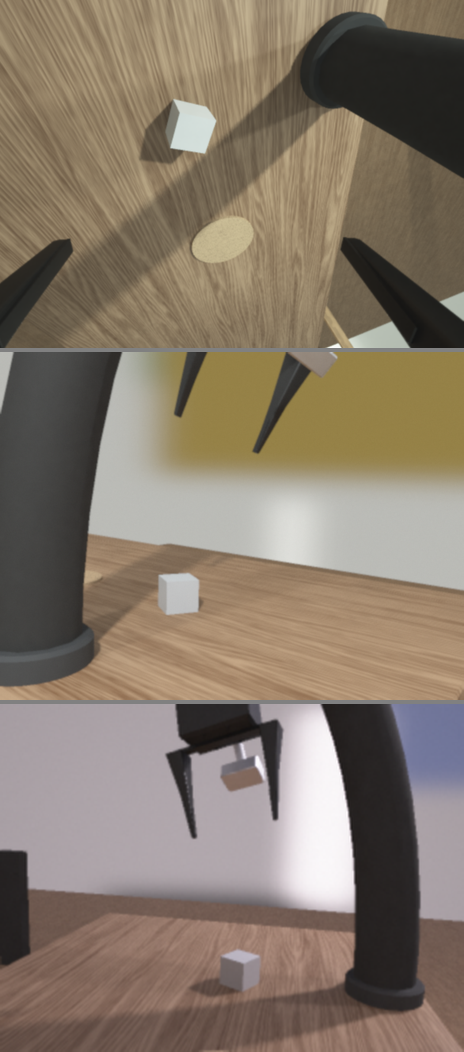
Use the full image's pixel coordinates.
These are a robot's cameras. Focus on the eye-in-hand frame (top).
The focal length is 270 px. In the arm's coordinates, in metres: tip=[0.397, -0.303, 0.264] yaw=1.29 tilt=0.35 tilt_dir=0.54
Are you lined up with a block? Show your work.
Block: pixel (189, 127)
Spot straight below the gripper: (155, 92)
Gap right in the image ≈ 0.024 m
Gap up in the image ≈ -0.022 m
Image right, in the arm's axes = (cos(yaw), sin(yaw)) = (cos(1.29), sin(1.29)) = (0.277, 0.961)
Image up, in the arm's axes = (-sin(yaw), cos(yaw)) = (-0.961, 0.277)
Move = gap right × image right + gap up × image up = 0.024 × (0.277, 0.961) + (-0.022) × (-0.961, 0.277) = (0.028, 0.017) m
Goal = tip + move = (0.397, -0.303) + (0.028, 0.017) = (0.425, -0.286) m
Distance to move = √(0.028² + 0.017²) = 0.033 m
Lined up (within 0.02 m)? 0.033 ≥ 0.02, so no
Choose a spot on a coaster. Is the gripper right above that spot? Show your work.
Coaster: pixel (222, 239)
Spot straight below the gripper: (155, 92)
Gap right in the image ≈ 0.070 m
Gap up in the image ≈ -0.221 m
Image right, in the arm's axes = (cos(yaw), sin(yaw)) = (cos(1.29), sin(1.29)) = (0.277, 0.961)
Image up, in the arm's axes = (-sin(yaw), cos(yaw)) = (-0.961, 0.277)
Move = gap right × image right + gap up × image up = 0.070 × (0.277, 0.961) + (-0.221) × (-0.961, 0.277) = (0.232, 0.006) m
Goal = tip + move = (0.397, -0.303) + (0.232, 0.006) = (0.629, -0.297) m
Distance to move = √(0.232² + 0.006²) = 0.232 m
Lined up (within 0.02 m)? 0.232 ≥ 0.02, so no
